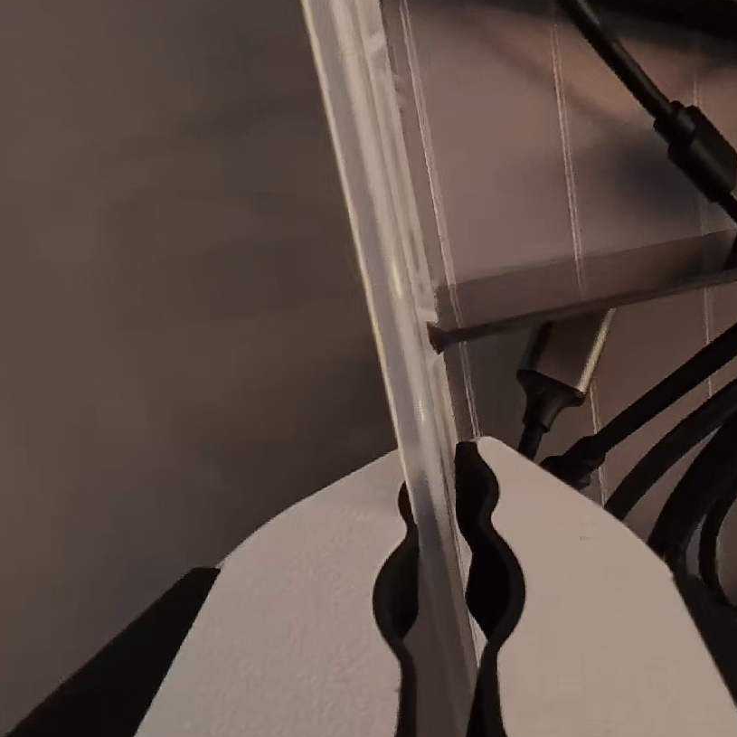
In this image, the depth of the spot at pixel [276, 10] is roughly 18.9cm.
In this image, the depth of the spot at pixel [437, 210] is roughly 19.4cm.
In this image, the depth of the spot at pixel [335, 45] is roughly 9.9cm.
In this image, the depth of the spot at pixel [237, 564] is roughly 9.5cm.
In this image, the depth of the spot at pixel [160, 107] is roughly 19.3cm.
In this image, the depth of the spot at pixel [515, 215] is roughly 19.4cm.
